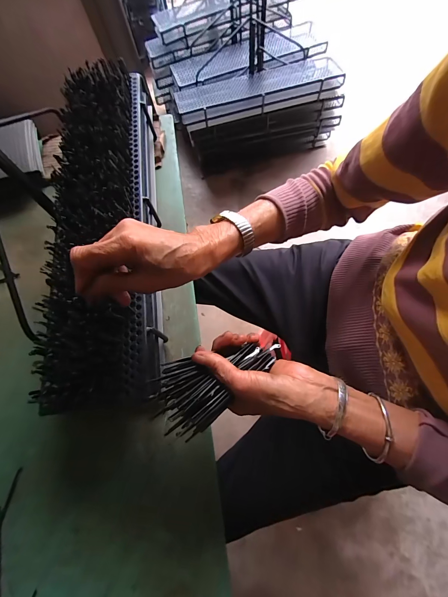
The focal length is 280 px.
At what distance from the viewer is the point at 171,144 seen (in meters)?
0.59

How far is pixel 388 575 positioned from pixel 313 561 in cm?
19.3

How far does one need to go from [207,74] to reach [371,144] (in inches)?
43.66

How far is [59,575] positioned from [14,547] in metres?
0.07

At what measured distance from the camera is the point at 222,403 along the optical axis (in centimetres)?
28.8

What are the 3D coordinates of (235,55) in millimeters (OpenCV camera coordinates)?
(47, -1000, 1149)

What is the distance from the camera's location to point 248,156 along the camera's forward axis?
49.95 inches

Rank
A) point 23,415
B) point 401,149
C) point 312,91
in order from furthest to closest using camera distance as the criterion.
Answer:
1. point 312,91
2. point 23,415
3. point 401,149

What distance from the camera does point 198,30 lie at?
45.25 inches

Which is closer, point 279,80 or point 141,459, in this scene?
point 141,459

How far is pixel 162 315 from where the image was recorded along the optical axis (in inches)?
18.00

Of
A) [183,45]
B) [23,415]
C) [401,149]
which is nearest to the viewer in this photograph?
[401,149]

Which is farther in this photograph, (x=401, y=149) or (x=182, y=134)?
(x=182, y=134)

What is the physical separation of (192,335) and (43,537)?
323 mm

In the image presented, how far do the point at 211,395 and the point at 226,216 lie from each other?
0.646ft

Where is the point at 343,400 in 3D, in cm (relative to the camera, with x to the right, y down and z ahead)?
(11.4, 9.7, 26.6)

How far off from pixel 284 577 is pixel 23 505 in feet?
2.56

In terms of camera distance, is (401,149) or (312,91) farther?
(312,91)

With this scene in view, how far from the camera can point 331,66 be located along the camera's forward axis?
108.7 cm

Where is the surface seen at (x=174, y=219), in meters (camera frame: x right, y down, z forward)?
(-0.091, -0.147, 0.519)

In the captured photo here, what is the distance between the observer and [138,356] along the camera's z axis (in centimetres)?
35.4

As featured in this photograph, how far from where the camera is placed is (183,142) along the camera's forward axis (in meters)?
1.32

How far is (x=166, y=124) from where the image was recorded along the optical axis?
61.3 centimetres
